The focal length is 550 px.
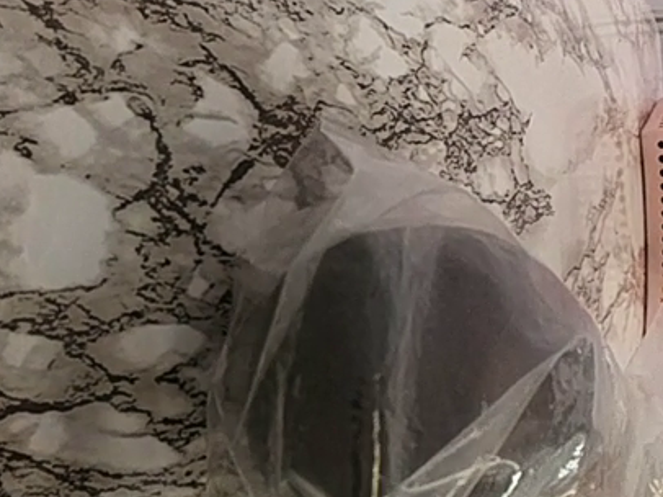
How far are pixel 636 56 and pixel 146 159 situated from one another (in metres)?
0.572

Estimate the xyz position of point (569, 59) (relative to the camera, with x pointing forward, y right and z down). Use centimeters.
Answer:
(30.6, 14.6, -11.6)

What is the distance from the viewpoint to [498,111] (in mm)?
225

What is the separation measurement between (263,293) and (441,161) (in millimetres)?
95

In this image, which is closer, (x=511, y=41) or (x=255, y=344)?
(x=255, y=344)

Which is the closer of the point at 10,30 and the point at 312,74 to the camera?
the point at 10,30

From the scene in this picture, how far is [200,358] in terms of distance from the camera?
0.377ft

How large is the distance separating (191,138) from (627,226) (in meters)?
0.455

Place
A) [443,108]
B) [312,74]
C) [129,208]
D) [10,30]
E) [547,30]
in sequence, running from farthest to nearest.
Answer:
[547,30]
[443,108]
[312,74]
[129,208]
[10,30]

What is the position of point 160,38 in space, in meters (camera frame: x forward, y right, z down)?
(0.104, -0.034, -0.043)

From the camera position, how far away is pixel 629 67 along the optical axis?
0.468 m

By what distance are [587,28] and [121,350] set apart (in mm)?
375

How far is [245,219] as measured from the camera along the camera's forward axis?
0.123m

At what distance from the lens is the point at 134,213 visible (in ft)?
0.335

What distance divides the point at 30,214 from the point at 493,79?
0.635 feet

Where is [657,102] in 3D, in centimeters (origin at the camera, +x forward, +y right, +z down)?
(61.6, 42.3, -19.3)

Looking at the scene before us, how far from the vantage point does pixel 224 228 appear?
11.9 centimetres

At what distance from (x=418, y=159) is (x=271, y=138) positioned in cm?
6.4

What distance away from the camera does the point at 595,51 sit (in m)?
0.360

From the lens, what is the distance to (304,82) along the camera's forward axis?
0.135 m

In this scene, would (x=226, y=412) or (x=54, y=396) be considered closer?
(x=54, y=396)

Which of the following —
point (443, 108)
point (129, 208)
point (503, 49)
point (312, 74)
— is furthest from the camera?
point (503, 49)

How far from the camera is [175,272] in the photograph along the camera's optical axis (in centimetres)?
10.9
